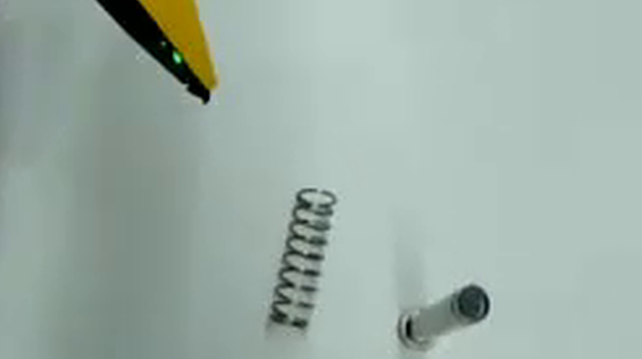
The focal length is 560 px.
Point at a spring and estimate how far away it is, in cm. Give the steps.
Position in the image: (315, 205)
Opposite edges: (287, 327), (319, 189)
Size in the image = sqrt((319 - 287)^2 + (327 - 189)^2) = 142 px
Real size: about 5.6 cm
Distance from the camera = focal length * real size / size in the image = 560 * 5.6 / 142 = 22.1 cm
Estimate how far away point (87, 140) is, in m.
0.226
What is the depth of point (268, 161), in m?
0.227
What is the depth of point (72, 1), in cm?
25.3
